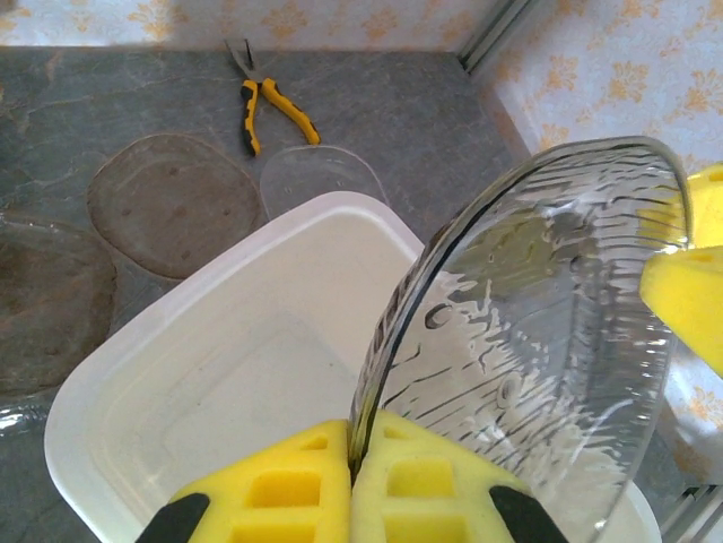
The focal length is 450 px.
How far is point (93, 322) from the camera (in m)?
0.362
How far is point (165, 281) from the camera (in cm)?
39.9
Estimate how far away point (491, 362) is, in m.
0.150
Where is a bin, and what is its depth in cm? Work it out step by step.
Location: (192, 282)
Endpoints: (58, 489), (420, 242)
Apparent size = √((420 - 58)² + (489 - 242)²) = 438 px
True size ≈ 23.2 cm
Distance from the camera = focal length × true size / apparent size = 450 × 23.2 / 438 = 23.8 cm
